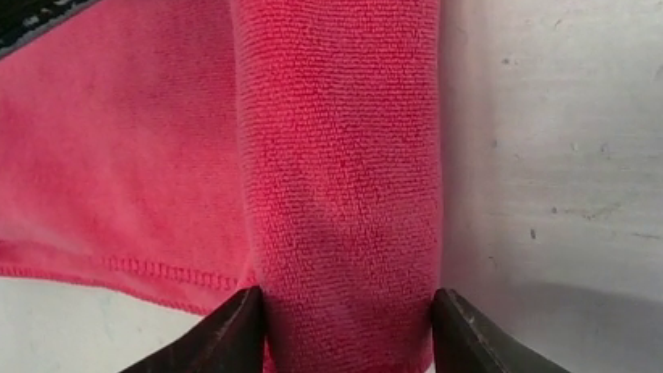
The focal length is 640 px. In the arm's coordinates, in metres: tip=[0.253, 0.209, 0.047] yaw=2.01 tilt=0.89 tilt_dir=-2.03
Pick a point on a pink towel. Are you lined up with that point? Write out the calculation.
Pink towel: at (223, 129)
Where the gripper would land, going straight down: (347, 304)
Offset right in the picture ≈ -0.062 m
Offset up in the picture ≈ 0.037 m
Picture right, in the arm's axes = (cos(yaw), sin(yaw)) = (cos(2.01), sin(2.01)) = (-0.425, 0.905)
Picture up, in the arm's axes = (-sin(yaw), cos(yaw)) = (-0.905, -0.425)
Move = offset right * picture right + offset up * picture up = -0.062 * (-0.425, 0.905) + 0.037 * (-0.905, -0.425) = (-0.007, -0.072) m
New position = tip + move = (0.253, 0.209) + (-0.007, -0.072) = (0.246, 0.137) m
Distance to move = sqrt((-0.007)^2 + (-0.072)^2) = 0.072 m
Lined up (within 0.02 m)? 0.072 >= 0.02, so no
